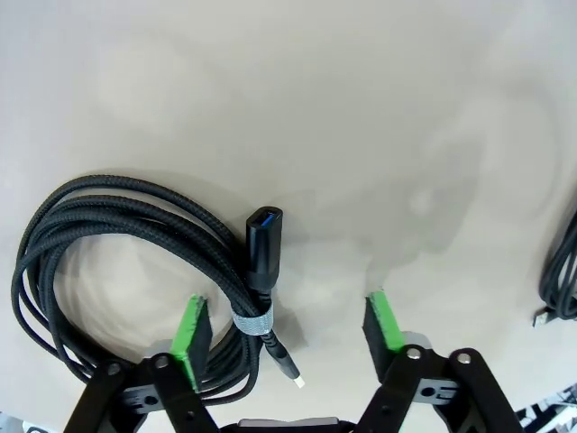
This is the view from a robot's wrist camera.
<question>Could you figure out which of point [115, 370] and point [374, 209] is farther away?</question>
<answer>When point [115, 370] and point [374, 209] are compared by camera distance, the farther is point [374, 209].</answer>
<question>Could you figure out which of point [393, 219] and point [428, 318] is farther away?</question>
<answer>When point [393, 219] and point [428, 318] are compared by camera distance, the farther is point [428, 318].</answer>
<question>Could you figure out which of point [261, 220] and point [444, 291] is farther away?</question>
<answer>When point [261, 220] and point [444, 291] are compared by camera distance, the farther is point [444, 291].</answer>
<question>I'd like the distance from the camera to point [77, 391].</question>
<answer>In camera coordinates, point [77, 391] has a depth of 19.3 cm.</answer>
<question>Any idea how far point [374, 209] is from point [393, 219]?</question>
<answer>As the crow flies, point [374, 209] to point [393, 219] is 1.1 cm.</answer>
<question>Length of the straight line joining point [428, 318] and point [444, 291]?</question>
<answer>Taking depth into account, point [428, 318] and point [444, 291] are 2.2 cm apart.</answer>
